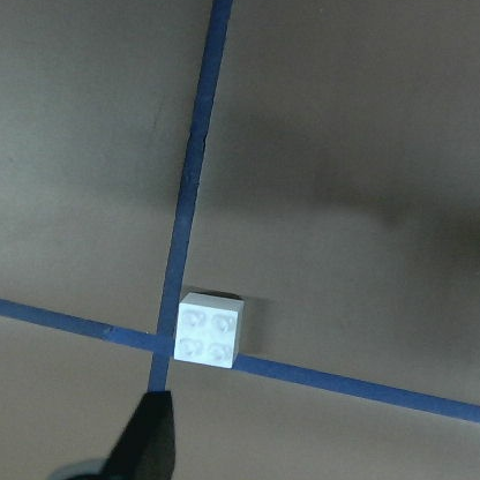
Is the separation between the block and the tool tip below 2 inches?
No.
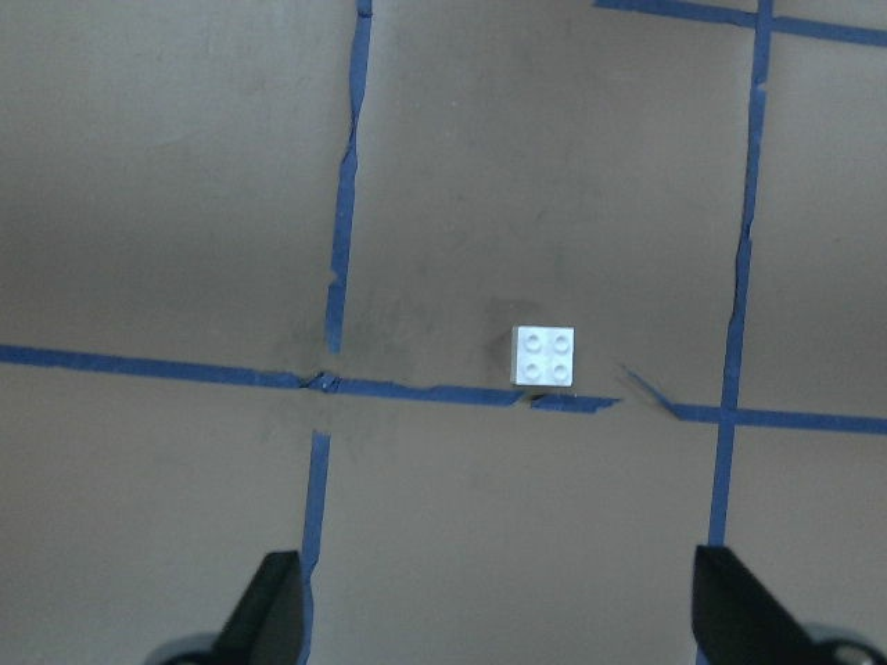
Is the separation between the block and the tool tip below 5 inches?
No.
